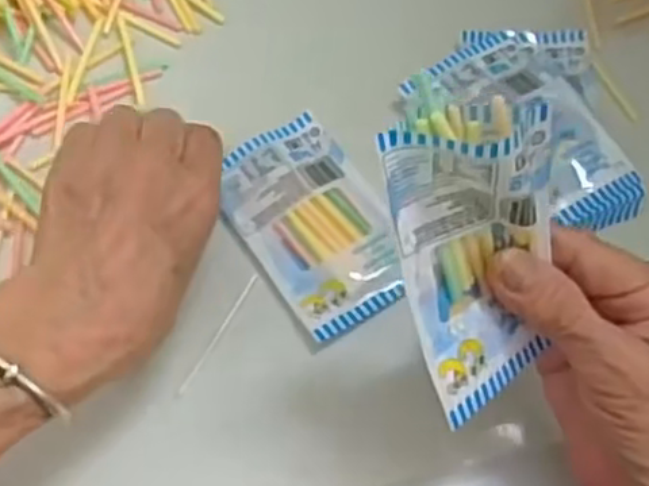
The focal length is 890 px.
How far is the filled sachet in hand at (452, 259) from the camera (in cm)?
29.4
